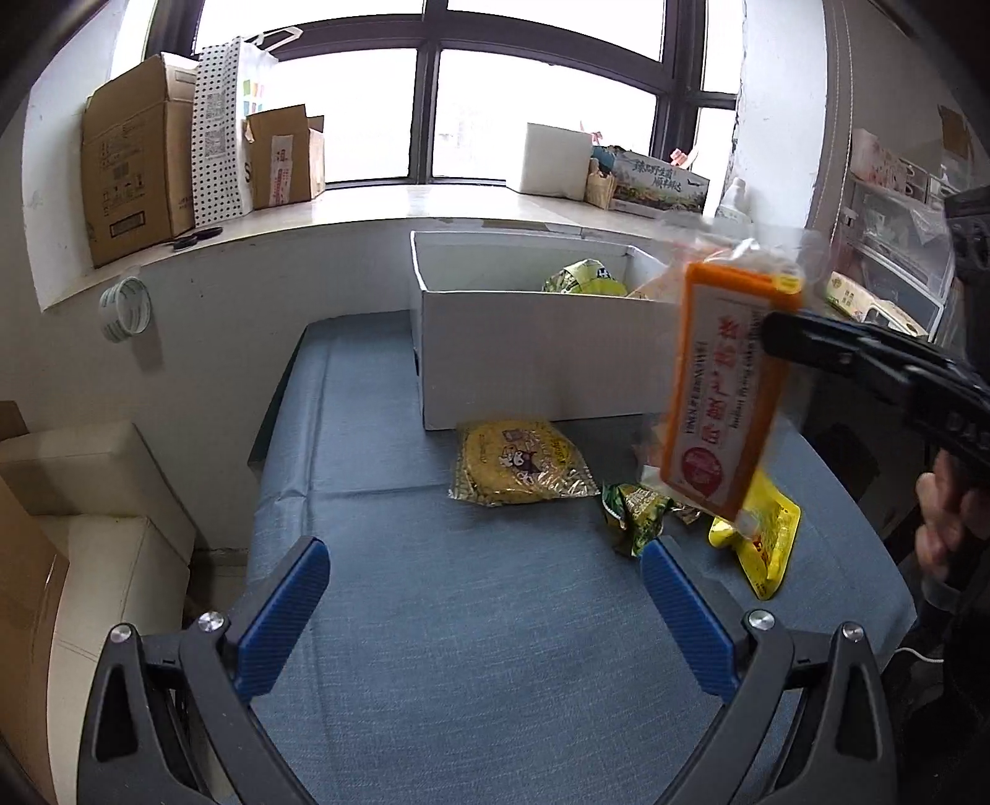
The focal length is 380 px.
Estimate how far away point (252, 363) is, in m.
0.470
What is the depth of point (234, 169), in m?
0.453
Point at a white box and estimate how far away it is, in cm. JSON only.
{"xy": [503, 347], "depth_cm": 27.0}
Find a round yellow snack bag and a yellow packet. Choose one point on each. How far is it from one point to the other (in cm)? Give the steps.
Round yellow snack bag: pixel (510, 459), depth ≈ 26.6 cm
Yellow packet: pixel (774, 515), depth ≈ 25.4 cm
Gap across the image ≈ 23.9 cm
Depth gap = 26.6 − 25.4 = 1.2 cm
Distance = √(gap across the image² + depth gap²) = √(23.9² + 1.2²) = 23.9 cm
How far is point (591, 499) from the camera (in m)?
0.270
